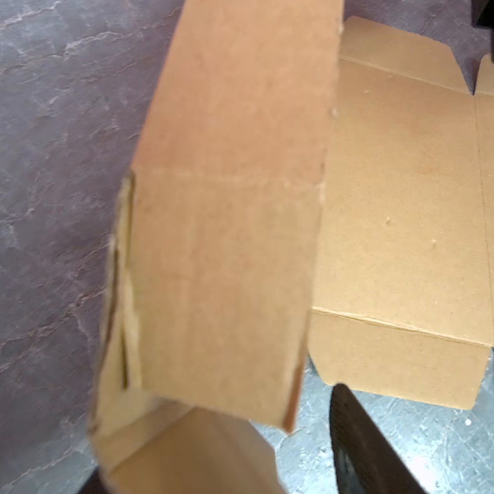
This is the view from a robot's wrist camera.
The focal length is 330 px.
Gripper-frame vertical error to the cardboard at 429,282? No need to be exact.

The TCP, moving up or down in the gripper's own frame to center on the cardboard at 429,282, needs to go 4 cm down.

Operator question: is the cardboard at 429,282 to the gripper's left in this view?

no

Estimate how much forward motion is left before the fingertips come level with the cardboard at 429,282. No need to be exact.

The approach depth from the fingertips to the cardboard at 429,282 is about 11 cm.

